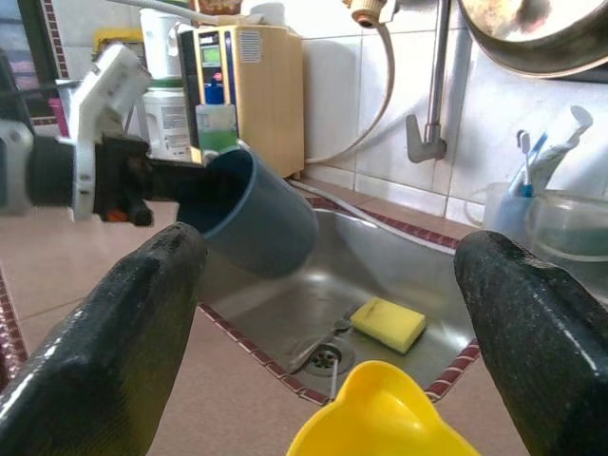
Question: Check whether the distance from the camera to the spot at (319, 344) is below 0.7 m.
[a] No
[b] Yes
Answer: [b]

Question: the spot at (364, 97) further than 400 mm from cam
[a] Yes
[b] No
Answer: [a]

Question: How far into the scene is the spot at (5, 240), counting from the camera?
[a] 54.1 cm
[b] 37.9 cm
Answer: [a]

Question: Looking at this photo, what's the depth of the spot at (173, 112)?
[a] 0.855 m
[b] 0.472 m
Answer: [a]

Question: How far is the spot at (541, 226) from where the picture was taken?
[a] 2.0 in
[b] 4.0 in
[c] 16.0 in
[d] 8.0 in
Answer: [c]

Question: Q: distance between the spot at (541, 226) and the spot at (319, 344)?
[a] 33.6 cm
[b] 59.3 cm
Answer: [a]

